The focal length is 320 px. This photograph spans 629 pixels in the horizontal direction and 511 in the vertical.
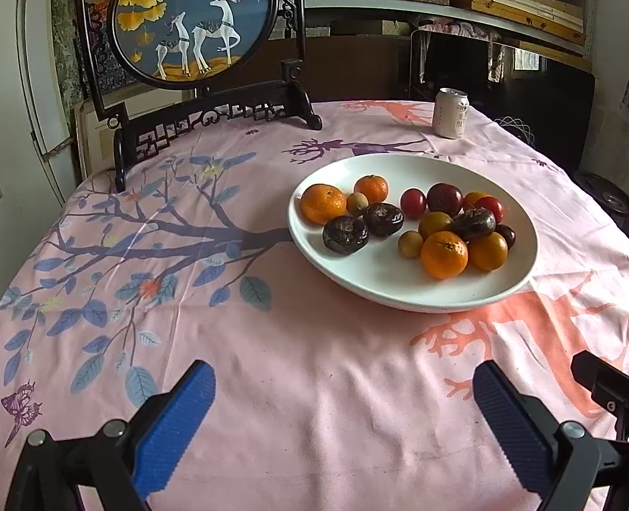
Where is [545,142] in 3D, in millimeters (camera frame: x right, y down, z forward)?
(1050, -546, 1131)

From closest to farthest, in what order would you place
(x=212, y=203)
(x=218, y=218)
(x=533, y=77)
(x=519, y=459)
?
1. (x=519, y=459)
2. (x=218, y=218)
3. (x=212, y=203)
4. (x=533, y=77)

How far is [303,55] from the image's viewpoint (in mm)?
540

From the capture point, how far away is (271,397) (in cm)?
20.3

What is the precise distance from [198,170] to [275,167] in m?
0.126

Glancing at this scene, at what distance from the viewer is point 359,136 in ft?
1.754

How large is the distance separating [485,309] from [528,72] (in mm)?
1349

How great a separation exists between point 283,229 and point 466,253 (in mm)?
184

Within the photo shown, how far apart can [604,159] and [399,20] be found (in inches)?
47.02

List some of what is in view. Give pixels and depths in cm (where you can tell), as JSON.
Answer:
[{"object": "fruit plate", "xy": [374, 279]}, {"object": "pink tablecloth", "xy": [322, 357], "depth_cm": 22.5}]

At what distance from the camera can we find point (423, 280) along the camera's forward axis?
0.876 feet

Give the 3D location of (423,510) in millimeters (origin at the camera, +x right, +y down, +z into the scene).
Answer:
(61, 149, 135)

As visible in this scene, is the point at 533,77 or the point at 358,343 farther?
the point at 533,77

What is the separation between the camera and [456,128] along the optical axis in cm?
51.9

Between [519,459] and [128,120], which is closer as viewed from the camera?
[519,459]

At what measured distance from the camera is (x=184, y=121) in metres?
0.523

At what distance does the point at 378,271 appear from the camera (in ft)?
0.912

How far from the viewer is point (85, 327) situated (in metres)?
0.251
